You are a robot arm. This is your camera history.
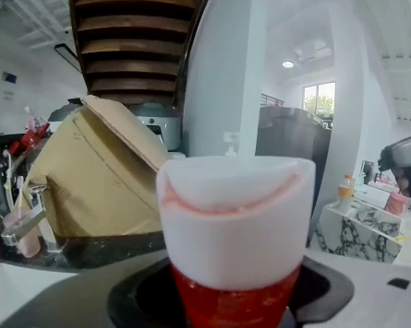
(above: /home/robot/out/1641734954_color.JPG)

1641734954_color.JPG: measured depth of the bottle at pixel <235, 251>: 5 cm
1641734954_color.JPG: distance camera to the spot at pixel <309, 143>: 84 cm
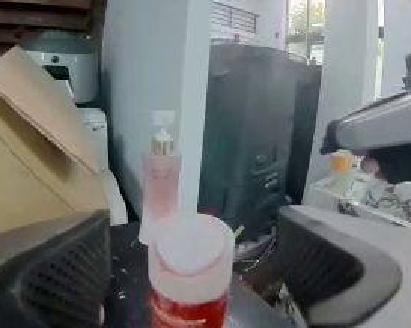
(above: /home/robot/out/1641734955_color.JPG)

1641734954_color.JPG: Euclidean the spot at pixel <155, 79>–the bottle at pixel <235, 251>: 228 cm
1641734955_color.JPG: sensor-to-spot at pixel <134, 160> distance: 125 cm
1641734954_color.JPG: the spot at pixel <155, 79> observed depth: 183 cm
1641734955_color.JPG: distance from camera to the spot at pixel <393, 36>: 353 cm
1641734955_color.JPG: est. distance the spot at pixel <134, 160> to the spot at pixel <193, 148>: 58 cm
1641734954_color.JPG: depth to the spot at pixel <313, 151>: 94 cm
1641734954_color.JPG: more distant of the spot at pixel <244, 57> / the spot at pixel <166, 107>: the spot at pixel <166, 107>
